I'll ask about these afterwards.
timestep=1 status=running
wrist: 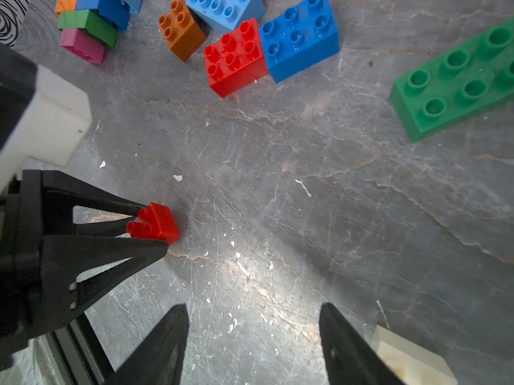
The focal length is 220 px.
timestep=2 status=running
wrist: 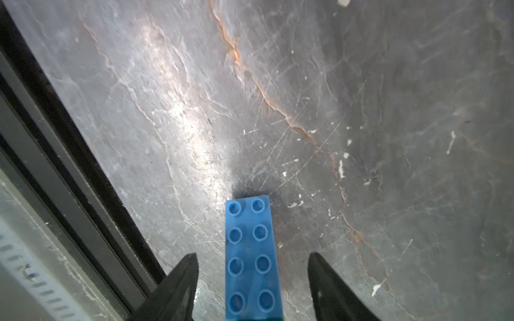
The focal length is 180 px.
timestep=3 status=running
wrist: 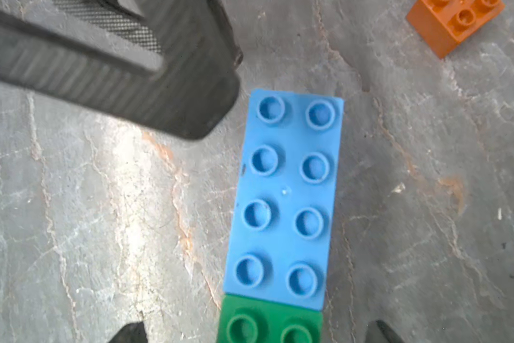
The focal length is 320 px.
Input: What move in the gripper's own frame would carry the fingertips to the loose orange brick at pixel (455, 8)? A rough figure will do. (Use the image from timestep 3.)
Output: The fingertips will meet the loose orange brick at pixel (455, 8) after a gripper-frame move of 11 centimetres right, 8 centimetres up and 12 centimetres forward.
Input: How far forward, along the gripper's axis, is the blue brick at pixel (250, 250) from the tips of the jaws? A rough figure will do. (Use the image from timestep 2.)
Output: Along where the gripper points, the separation between its tips and the blue brick at pixel (250, 250) is 1 centimetre.
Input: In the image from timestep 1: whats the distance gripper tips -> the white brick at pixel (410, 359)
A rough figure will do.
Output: From the end effector fingertips to the white brick at pixel (410, 359) it is 8 centimetres.
